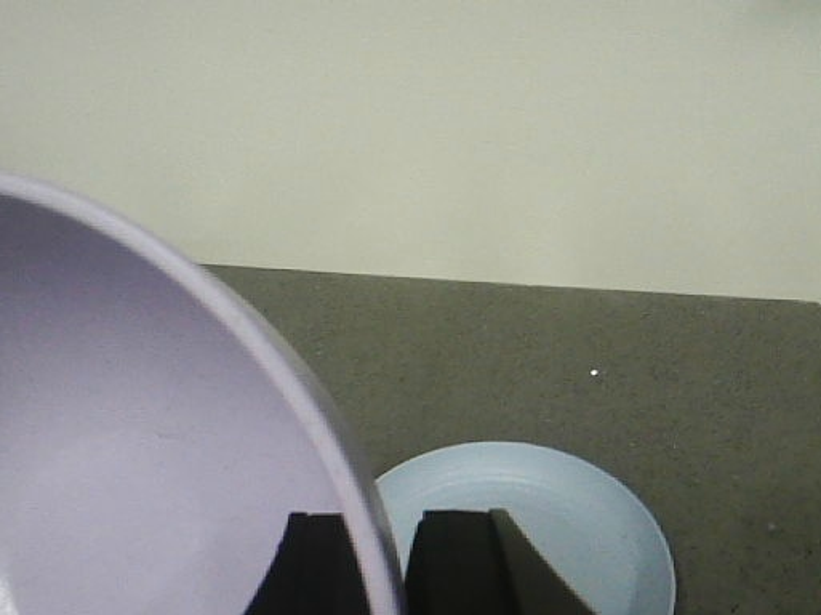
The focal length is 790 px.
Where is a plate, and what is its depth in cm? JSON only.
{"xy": [586, 524], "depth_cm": 54.0}
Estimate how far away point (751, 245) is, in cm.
73.9
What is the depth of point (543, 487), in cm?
56.7
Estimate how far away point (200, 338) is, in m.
0.14
